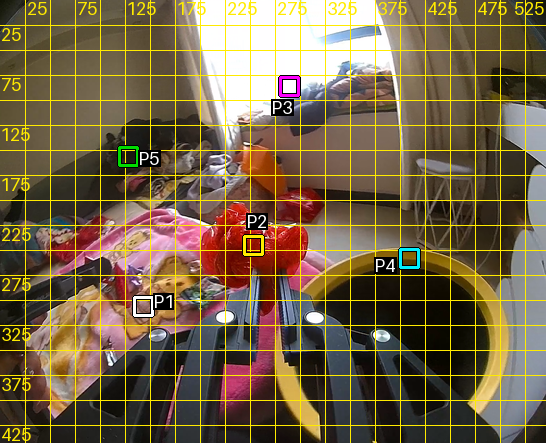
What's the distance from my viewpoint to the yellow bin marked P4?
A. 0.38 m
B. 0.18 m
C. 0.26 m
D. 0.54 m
C
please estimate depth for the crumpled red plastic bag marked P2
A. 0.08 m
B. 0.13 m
B
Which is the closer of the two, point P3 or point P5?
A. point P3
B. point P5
B
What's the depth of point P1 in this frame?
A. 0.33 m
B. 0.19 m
A
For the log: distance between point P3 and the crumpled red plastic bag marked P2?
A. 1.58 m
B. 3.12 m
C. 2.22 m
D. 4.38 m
C
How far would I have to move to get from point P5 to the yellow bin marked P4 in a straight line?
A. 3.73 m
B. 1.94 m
B
